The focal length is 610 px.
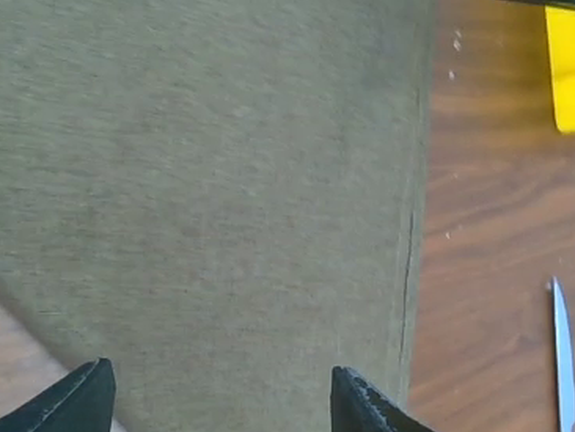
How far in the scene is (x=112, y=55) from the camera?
0.919 feet

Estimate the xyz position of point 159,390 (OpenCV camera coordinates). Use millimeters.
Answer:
(-62, 84, 287)

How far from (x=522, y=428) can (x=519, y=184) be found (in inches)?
6.69

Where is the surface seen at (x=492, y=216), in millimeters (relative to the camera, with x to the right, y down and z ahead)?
(134, 1, 410)

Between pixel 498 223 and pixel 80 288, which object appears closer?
pixel 80 288

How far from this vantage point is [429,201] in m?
0.38

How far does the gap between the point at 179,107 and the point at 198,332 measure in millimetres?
109

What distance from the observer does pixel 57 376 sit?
0.26 meters

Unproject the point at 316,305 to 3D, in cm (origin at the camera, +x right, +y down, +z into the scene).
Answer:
(1.6, 4.9, 33.5)

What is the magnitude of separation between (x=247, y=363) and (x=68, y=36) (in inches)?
6.97

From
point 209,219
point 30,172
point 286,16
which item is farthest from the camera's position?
point 286,16

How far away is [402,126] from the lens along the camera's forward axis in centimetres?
37.0

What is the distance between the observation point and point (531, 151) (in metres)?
0.43

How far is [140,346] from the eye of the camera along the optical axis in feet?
0.93

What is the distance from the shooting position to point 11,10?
25.8cm

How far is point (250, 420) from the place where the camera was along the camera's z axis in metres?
0.31

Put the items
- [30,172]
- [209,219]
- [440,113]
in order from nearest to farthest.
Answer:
[30,172] < [209,219] < [440,113]

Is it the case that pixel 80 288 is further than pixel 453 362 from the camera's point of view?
No

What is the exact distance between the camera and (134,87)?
0.28 metres

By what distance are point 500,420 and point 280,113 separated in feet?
0.85

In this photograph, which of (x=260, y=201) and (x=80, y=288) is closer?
(x=80, y=288)

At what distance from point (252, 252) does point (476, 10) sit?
0.22 metres

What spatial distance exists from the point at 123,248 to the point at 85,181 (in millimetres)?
35
